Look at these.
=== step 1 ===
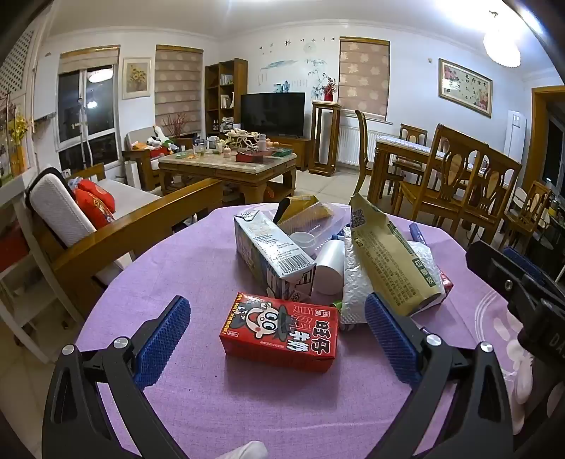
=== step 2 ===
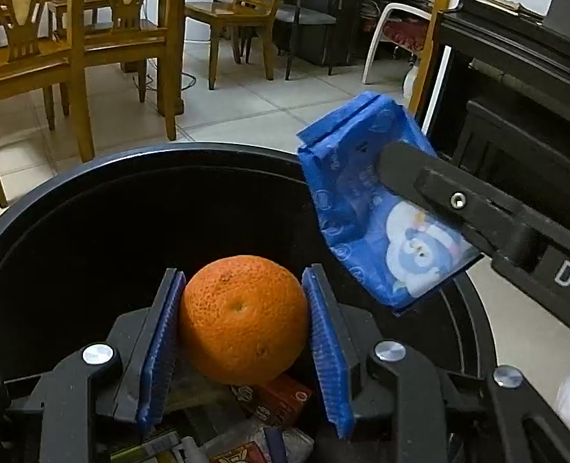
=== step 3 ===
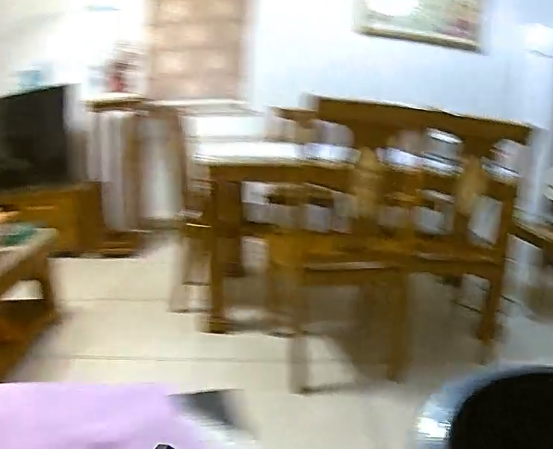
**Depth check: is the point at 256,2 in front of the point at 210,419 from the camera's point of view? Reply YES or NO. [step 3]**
NO

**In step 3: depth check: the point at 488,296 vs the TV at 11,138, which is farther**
The TV at 11,138.

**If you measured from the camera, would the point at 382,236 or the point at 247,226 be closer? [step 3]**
Going with the point at 382,236.

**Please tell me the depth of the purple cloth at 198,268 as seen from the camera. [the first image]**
Close to 24.3 cm.

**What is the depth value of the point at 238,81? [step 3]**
I'd say 332.9 cm.

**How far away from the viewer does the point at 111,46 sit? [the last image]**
About 324.9 cm from the camera.

